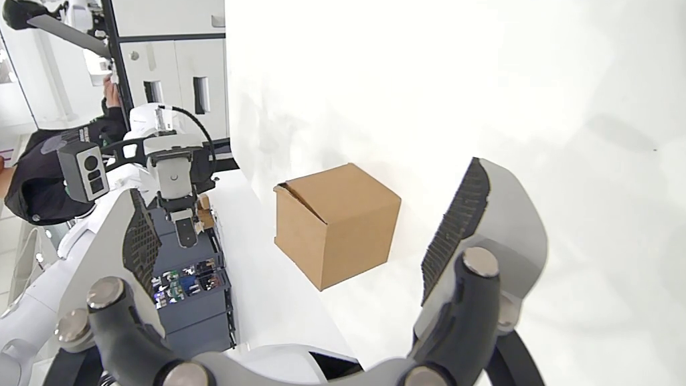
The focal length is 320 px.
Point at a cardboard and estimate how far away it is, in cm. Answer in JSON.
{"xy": [336, 219], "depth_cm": 26.6}
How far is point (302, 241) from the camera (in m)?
0.296
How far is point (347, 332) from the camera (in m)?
0.439
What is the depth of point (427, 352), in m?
0.063
